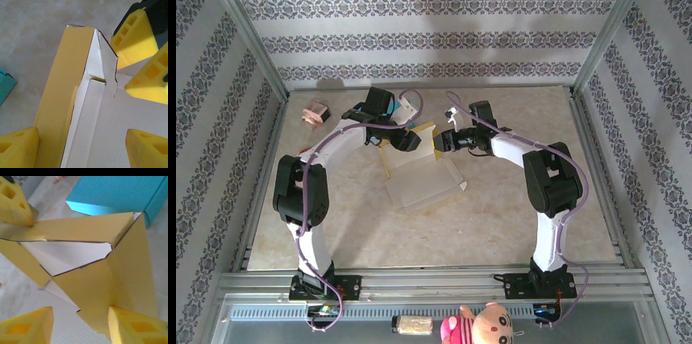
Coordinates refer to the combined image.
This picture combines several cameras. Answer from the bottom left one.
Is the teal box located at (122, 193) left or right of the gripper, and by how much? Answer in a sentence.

The horizontal offset in the image from the tool tip to the teal box located at (122, 193) is 6.7 cm to the right.

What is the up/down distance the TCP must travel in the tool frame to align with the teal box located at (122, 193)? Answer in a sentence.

Aligning the fingers with the teal box located at (122, 193), as seen in the wrist camera, takes a vertical move of 7.5 cm up.

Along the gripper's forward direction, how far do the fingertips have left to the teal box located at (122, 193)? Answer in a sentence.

The fingertips would draw level with the teal box located at (122, 193) after a forward move of 17.3 cm.

